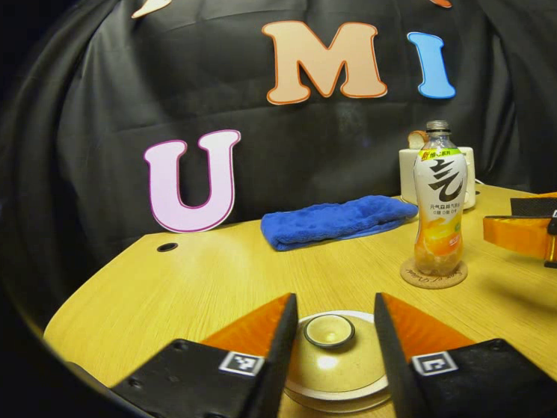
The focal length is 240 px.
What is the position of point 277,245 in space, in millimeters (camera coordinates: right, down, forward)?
(-5, 81, 462)

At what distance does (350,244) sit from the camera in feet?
1.416

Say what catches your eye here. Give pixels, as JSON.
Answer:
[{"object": "teacup lid", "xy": [330, 358]}]

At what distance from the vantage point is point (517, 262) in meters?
0.204

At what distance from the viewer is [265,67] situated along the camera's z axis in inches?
23.48

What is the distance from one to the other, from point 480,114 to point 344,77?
1.953 ft

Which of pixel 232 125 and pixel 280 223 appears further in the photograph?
pixel 232 125

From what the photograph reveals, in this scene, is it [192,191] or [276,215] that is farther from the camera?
[192,191]

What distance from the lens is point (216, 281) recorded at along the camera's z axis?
365 mm

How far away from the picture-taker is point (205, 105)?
654 mm

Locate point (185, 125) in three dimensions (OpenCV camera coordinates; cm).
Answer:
(-31.2, -28.5, 68.1)

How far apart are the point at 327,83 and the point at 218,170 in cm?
43.4

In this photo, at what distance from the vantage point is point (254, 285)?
1.117ft

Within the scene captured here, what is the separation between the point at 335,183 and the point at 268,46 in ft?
1.766

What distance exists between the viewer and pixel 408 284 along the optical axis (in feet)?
0.848

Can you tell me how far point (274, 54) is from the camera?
568 mm

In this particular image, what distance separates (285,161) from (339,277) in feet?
1.543

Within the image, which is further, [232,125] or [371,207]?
[232,125]
